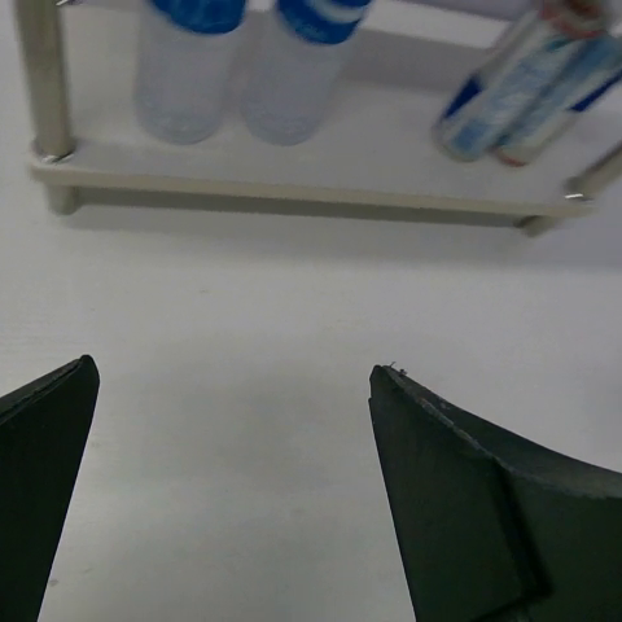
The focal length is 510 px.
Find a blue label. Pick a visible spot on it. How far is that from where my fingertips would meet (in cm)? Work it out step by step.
Where the fingertips would meet: at (231, 374), depth ≈ 14.9 cm
Blue label: at (327, 22), depth ≈ 30.3 cm
Ahead = object depth - fingertip depth = 30.3 - 14.9 = 15.4 cm
Right of the fingertips ≈ 5.1 cm
Down from the fingertips ≈ -19.3 cm
Straight-line distance = √(ahead² + right² + down²) = √(15.4² + 5.1² + (-19.3)²) = 25.2 cm
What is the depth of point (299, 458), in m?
0.369
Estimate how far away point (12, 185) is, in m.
0.401
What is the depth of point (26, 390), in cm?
11.6
